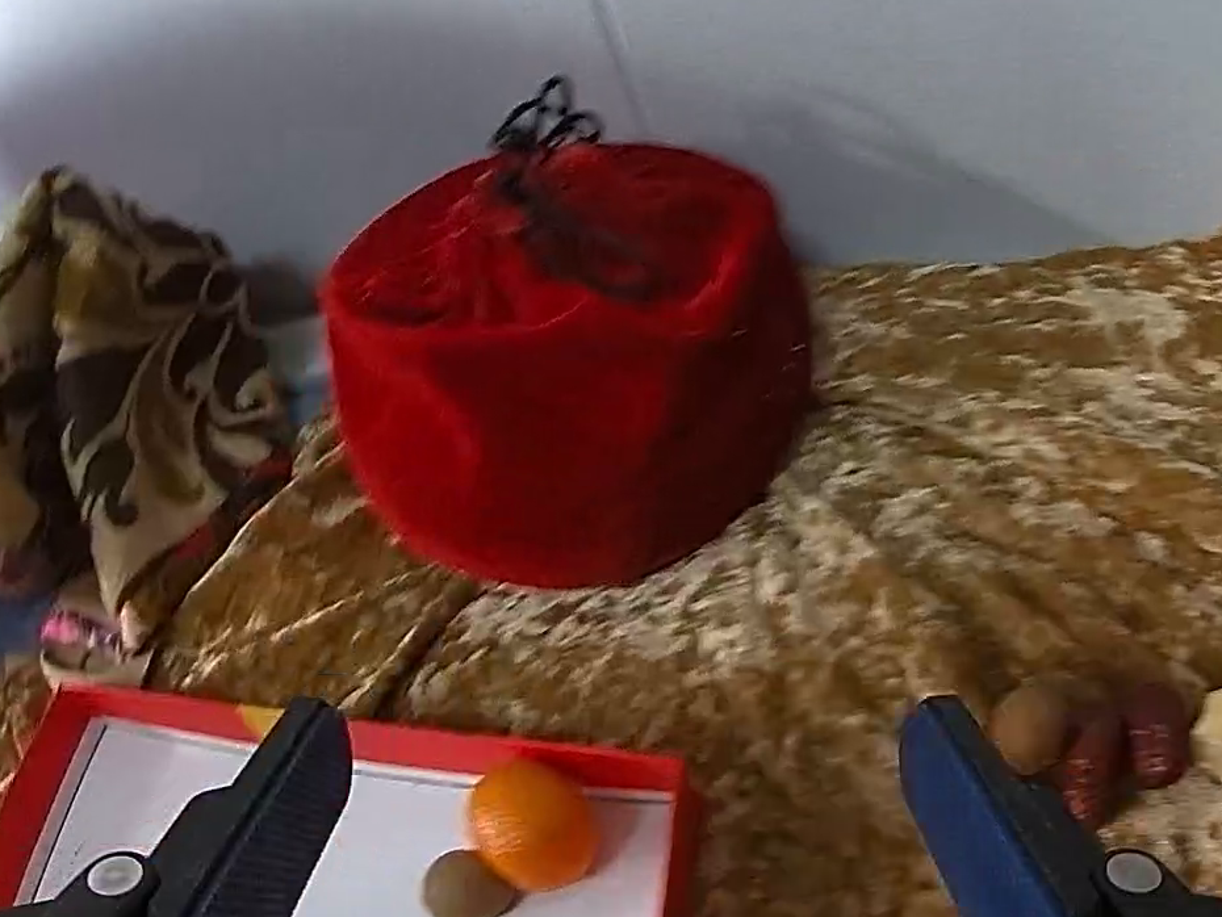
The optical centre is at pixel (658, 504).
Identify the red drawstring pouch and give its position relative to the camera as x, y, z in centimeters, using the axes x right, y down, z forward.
-1.4, -3.9, 21.4
